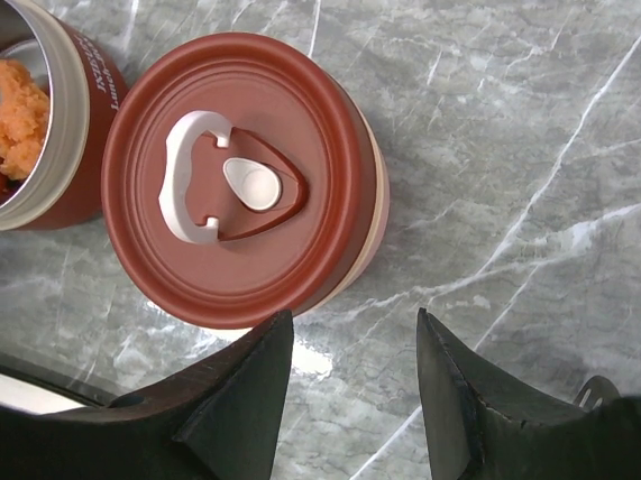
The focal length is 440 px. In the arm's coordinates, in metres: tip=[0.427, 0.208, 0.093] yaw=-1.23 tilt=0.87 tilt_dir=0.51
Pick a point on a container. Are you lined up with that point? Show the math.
Container: at (58, 196)
Going straight down, the gripper lands at: (389, 299)
Gap right in the picture ≈ -0.155 m
Gap up in the picture ≈ 0.051 m
Picture right, in the arm's axes = (cos(yaw), sin(yaw)) = (cos(-1.23), sin(-1.23)) = (0.334, -0.942)
Picture up, in the arm's axes = (-sin(yaw), cos(yaw)) = (0.942, 0.334)
Move = gap right × picture right + gap up × picture up = -0.155 × (0.334, -0.942) + 0.051 × (0.942, 0.334) = (-0.004, 0.163) m
Goal = tip + move = (0.427, 0.208) + (-0.004, 0.163) = (0.423, 0.371) m
Length of the move = √((-0.004)² + 0.163²) = 0.163 m
Lined up (within 0.02 m)? 0.163 ≥ 0.02, so no
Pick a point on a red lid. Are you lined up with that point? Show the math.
Red lid: at (277, 258)
Going straight down, the gripper lands at: (389, 299)
Gap right in the picture ≈ -0.032 m
Gap up in the picture ≈ 0.021 m
Picture right, in the arm's axes = (cos(yaw), sin(yaw)) = (cos(-1.23), sin(-1.23)) = (0.334, -0.942)
Picture up, in the arm's axes = (-sin(yaw), cos(yaw)) = (0.942, 0.334)
Move = gap right × picture right + gap up × picture up = -0.032 × (0.334, -0.942) + 0.021 × (0.942, 0.334) = (0.009, 0.037) m
Goal = tip + move = (0.427, 0.208) + (0.009, 0.037) = (0.436, 0.245) m
Length of the move = √(0.009² + 0.037²) = 0.038 m
Lined up (within 0.02 m)? 0.038 ≥ 0.02, so no
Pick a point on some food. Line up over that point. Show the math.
Food: at (24, 101)
Going straight down, the gripper lands at: (389, 299)
Gap right in the picture ≈ -0.177 m
Gap up in the picture ≈ 0.099 m
Picture right, in the arm's axes = (cos(yaw), sin(yaw)) = (cos(-1.23), sin(-1.23)) = (0.334, -0.942)
Picture up, in the arm's axes = (-sin(yaw), cos(yaw)) = (0.942, 0.334)
Move = gap right × picture right + gap up × picture up = -0.177 × (0.334, -0.942) + 0.099 × (0.942, 0.334) = (0.034, 0.200) m
Goal = tip + move = (0.427, 0.208) + (0.034, 0.200) = (0.461, 0.408) m
Length of the move = √(0.034² + 0.200²) = 0.203 m
Lined up already (within 0.02 m)? 0.203 ≥ 0.02, so no
